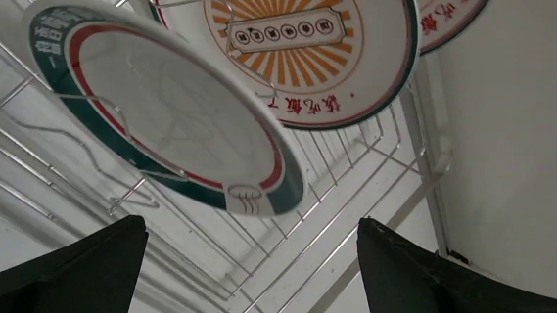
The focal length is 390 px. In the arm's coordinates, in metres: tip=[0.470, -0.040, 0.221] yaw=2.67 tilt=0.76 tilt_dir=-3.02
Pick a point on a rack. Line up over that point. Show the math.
Rack: pixel (249, 282)
Going straight down, the gripper lands at: (111, 121)
Error right in the image ≈ 0.142 m
Error up in the image ≈ -0.256 m
Image right, in the arm's axes = (cos(yaw), sin(yaw)) = (cos(2.67), sin(2.67)) = (-0.891, 0.454)
Image up, in the arm's axes = (-sin(yaw), cos(yaw)) = (-0.454, -0.891)
Move = error right · image right + error up · image up = 0.142 · (-0.891, 0.454) + (-0.256) · (-0.454, -0.891) = (-0.010, 0.293) m
New position = tip + move = (0.470, -0.040) + (-0.010, 0.293) = (0.460, 0.253) m
Length of the move = √((-0.010)² + 0.293²) = 0.293 m
Lined up already (within 0.02 m)? 0.293 ≥ 0.02, so no
